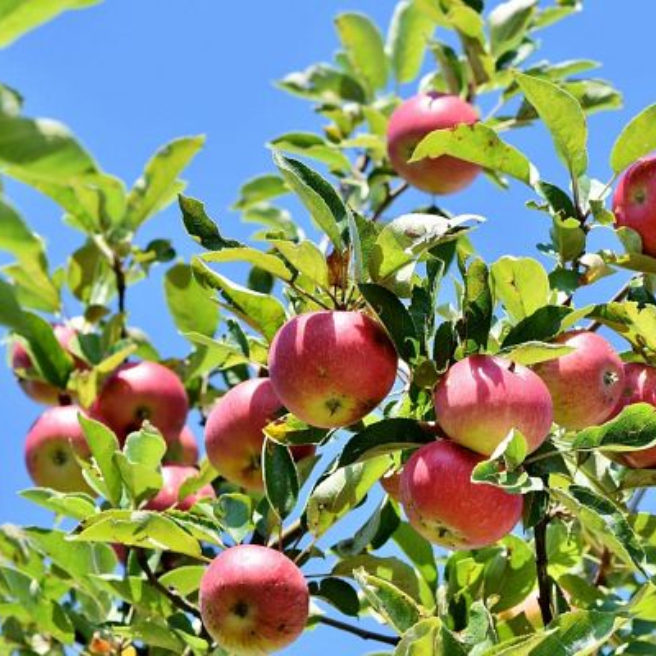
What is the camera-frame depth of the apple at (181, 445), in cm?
343.9
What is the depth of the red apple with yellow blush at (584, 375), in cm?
231.8
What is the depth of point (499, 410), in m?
2.117
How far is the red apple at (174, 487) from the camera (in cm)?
302.7
